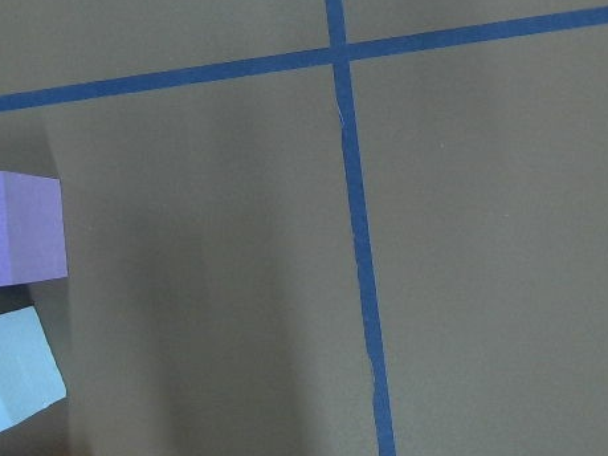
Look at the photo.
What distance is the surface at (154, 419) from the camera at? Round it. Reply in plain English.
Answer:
Seen from the camera, the surface at (154, 419) lies at a depth of 38 centimetres.
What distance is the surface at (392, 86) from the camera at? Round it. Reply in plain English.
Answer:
Seen from the camera, the surface at (392, 86) lies at a depth of 36 centimetres.
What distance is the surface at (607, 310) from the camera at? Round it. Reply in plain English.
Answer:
Seen from the camera, the surface at (607, 310) lies at a depth of 35 centimetres.
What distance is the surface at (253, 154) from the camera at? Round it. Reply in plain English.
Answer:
Seen from the camera, the surface at (253, 154) lies at a depth of 37 centimetres.
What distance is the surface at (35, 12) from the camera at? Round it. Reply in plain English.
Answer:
Seen from the camera, the surface at (35, 12) lies at a depth of 38 centimetres.
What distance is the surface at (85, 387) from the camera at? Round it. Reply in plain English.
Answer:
Seen from the camera, the surface at (85, 387) lies at a depth of 39 centimetres.
